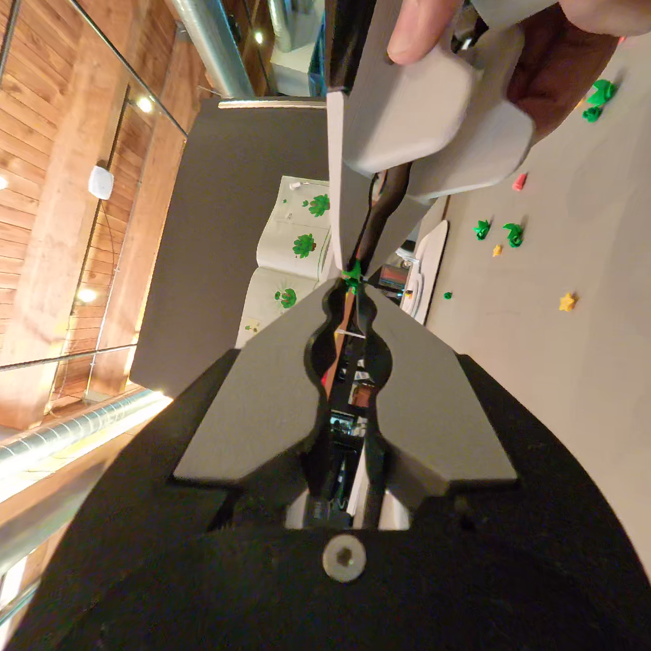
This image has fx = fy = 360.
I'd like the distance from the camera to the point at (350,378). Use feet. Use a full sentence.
The point at (350,378) has a depth from the camera of 6.2 feet.
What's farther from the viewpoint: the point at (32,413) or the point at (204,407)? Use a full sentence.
From the camera's viewpoint, the farther of the point at (32,413) and the point at (204,407) is the point at (32,413).
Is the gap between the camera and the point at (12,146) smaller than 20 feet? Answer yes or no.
yes
